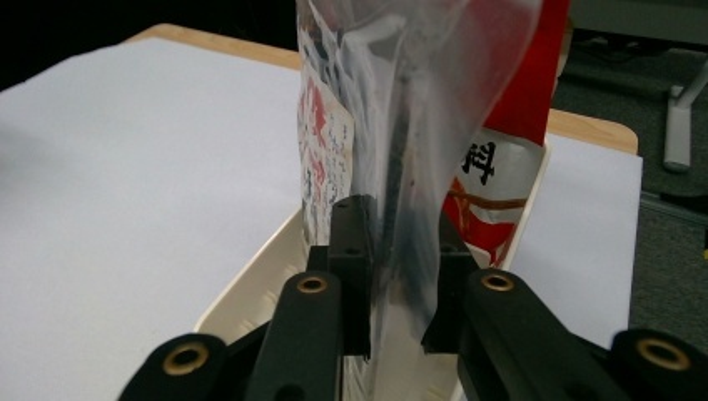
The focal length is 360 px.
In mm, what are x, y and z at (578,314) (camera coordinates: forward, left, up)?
(255, -159, -81)

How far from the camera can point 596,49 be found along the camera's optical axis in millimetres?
1785

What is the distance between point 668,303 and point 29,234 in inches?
50.22

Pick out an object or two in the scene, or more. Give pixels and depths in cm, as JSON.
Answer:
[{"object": "red package", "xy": [491, 201], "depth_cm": 20.2}]

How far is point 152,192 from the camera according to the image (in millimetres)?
361

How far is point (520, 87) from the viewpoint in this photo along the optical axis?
0.155 meters

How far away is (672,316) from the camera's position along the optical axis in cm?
90.0

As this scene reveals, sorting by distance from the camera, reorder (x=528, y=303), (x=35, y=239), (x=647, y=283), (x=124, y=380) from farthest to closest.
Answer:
1. (x=647, y=283)
2. (x=35, y=239)
3. (x=124, y=380)
4. (x=528, y=303)

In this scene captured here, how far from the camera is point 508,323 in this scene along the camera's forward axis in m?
0.059

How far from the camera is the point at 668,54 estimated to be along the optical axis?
170.9cm

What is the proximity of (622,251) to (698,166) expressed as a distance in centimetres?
136.8

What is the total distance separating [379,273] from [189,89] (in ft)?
1.626

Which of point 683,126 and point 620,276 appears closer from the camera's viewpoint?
point 620,276

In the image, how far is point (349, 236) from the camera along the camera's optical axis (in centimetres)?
8.5

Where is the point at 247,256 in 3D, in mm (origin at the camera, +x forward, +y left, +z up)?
(305, 89, -47)

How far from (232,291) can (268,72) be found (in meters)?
0.367

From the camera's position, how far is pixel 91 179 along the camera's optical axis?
1.247ft

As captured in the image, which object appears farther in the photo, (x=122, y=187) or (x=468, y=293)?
(x=122, y=187)
